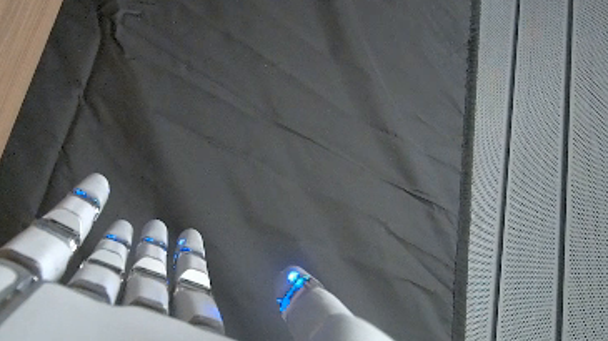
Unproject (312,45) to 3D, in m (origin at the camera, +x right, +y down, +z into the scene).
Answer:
(0.006, -0.215, 0.753)

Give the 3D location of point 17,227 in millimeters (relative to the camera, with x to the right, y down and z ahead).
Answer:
(-345, 60, 379)

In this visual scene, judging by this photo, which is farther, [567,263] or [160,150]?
[567,263]

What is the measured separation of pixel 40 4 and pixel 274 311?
0.48m

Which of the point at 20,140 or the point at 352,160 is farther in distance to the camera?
the point at 352,160

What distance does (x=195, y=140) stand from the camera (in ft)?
1.82

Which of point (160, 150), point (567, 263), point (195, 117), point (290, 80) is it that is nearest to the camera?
point (160, 150)

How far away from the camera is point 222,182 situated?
56.1cm

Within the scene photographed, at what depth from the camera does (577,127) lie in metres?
1.57

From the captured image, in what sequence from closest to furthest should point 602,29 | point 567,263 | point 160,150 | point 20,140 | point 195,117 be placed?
point 20,140
point 160,150
point 195,117
point 567,263
point 602,29

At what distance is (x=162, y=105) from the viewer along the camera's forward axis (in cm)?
53.5

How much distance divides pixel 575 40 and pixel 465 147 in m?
1.06

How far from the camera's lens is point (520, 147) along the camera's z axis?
1702 millimetres

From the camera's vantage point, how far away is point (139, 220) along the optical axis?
469 millimetres

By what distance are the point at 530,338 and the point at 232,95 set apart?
4.333 ft

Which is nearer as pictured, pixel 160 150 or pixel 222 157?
pixel 160 150

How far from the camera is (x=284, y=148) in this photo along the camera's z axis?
649 millimetres

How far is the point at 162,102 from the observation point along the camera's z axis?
1.761ft

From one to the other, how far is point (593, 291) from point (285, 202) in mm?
1172

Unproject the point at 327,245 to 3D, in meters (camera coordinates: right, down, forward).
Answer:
(0.035, 0.119, 0.645)

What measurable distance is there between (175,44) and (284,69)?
0.664ft

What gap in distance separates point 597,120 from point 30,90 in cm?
170.0

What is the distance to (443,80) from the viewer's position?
950mm
